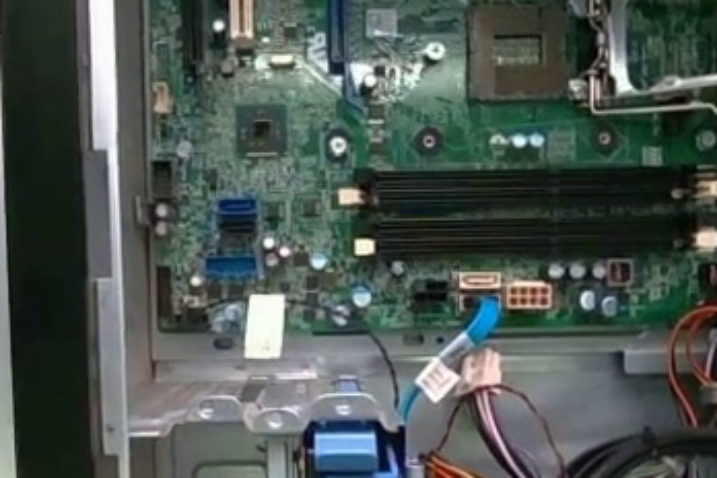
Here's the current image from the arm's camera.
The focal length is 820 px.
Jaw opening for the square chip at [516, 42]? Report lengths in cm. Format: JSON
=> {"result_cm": 4.1}
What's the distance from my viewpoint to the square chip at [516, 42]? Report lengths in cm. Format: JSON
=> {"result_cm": 34.8}
